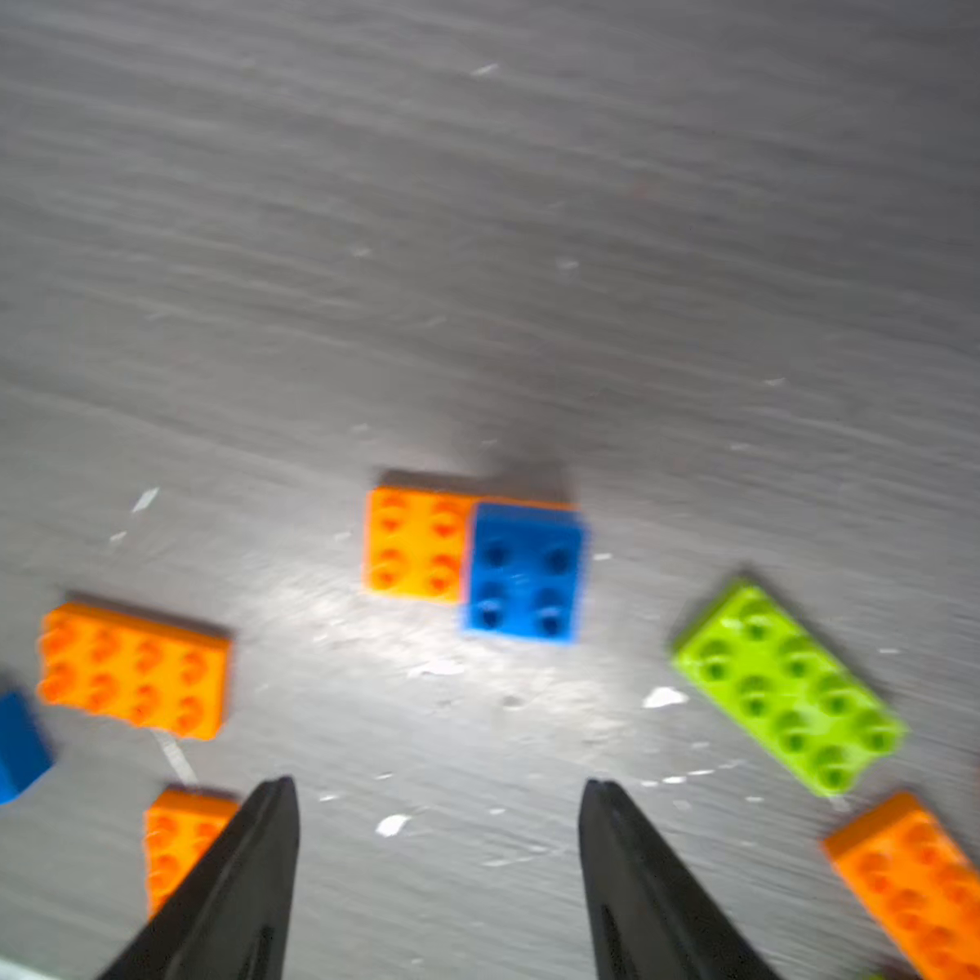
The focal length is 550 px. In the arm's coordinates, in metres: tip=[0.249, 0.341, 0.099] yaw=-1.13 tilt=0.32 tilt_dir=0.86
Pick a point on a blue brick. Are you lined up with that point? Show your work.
Blue brick: at (528, 542)
Spot straight below the gripper: (494, 612)
Offset right in the picture: about 0.011 m
Offset up in the picture: about 0.029 m
Picture right, in the arm's axes = (cos(yaw), sin(yaw)) = (cos(-1.13), sin(-1.13)) = (0.427, -0.904)
Picture up, in the arm's axes = (-sin(yaw), cos(yaw)) = (0.904, 0.427)
Move = offset right * picture right + offset up * picture up = 0.011 * (0.427, -0.904) + 0.029 * (0.904, 0.427) = (0.031, 0.002) m
Target = tip + move = (0.249, 0.341) + (0.031, 0.002) = (0.280, 0.343) m
Distance to move = sqrt(0.031^2 + 0.002^2) = 0.031 m
Lined up (within 0.02 m)? 0.031 >= 0.02, so no
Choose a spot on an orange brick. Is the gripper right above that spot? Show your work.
Orange brick: at (904, 869)
Spot straight below the gripper: (494, 612)
Offset right in the picture: about 0.129 m
Offset up in the picture: about -0.070 m
Picture right, in the arm's axes = (cos(yaw), sin(yaw)) = (cos(-1.13), sin(-1.13)) = (0.427, -0.904)
Picture up, in the arm's axes = (-sin(yaw), cos(yaw)) = (0.904, 0.427)
Move = offset right * picture right + offset up * picture up = 0.129 * (0.427, -0.904) + (-0.070) * (0.904, 0.427) = (-0.008, -0.147) m
Target = tip + move = (0.249, 0.341) + (-0.008, -0.147) = (0.241, 0.194) m
Distance to move = sqrt((-0.008)^2 + (-0.147)^2) = 0.147 m
Lined up (within 0.02 m)? 0.147 >= 0.02, so no
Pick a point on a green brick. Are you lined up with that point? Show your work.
Green brick: at (746, 655)
Spot straight below the gripper: (494, 612)
Offset right in the picture: about 0.076 m
Offset up in the picture: about -0.006 m
Picture right, in the arm's axes = (cos(yaw), sin(yaw)) = (cos(-1.13), sin(-1.13)) = (0.427, -0.904)
Picture up, in the arm's axes = (-sin(yaw), cos(yaw)) = (0.904, 0.427)
Move = offset right * picture right + offset up * picture up = 0.076 * (0.427, -0.904) + (-0.006) * (0.904, 0.427) = (0.027, -0.071) m
Target = tip + move = (0.249, 0.341) + (0.027, -0.071) = (0.276, 0.270) m
Distance to move = sqrt(0.027^2 + (-0.071)^2) = 0.076 m
Lined up (within 0.02 m)? 0.076 >= 0.02, so no
